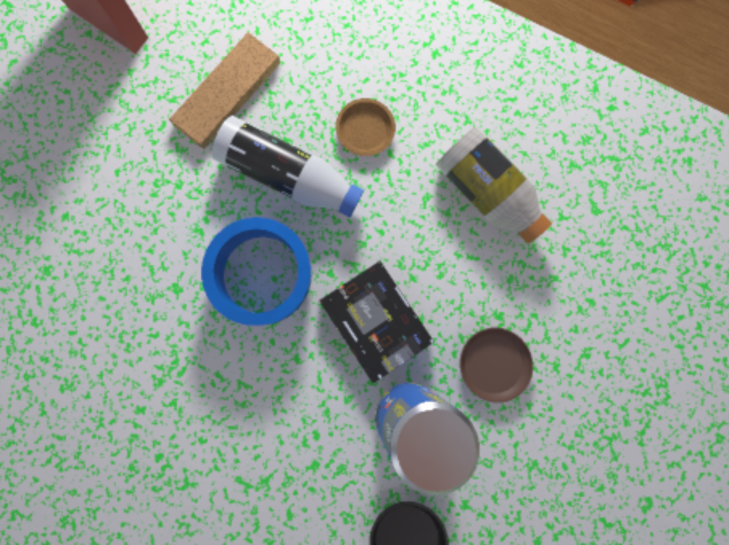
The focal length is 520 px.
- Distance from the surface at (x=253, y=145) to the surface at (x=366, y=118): 0.126 meters
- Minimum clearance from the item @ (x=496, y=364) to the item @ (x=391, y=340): 0.029 meters
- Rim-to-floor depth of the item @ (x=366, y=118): 0.009 meters
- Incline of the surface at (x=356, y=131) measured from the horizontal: 0 deg
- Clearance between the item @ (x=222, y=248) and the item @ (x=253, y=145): 0.030 meters
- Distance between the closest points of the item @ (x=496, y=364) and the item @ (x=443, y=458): 0.029 meters
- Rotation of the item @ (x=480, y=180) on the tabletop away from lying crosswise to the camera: 48 deg
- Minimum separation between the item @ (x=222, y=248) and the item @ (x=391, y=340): 0.013 meters
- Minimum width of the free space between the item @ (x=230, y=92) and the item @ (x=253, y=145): 0.012 meters
